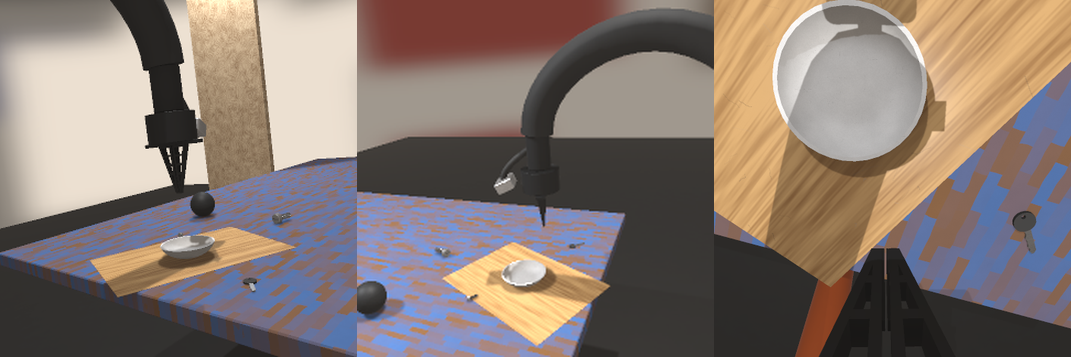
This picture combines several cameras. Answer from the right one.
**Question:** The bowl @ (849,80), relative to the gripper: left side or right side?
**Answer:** left

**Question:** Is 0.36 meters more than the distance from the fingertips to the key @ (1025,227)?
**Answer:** Yes

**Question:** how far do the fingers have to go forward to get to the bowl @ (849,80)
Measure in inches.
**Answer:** 5

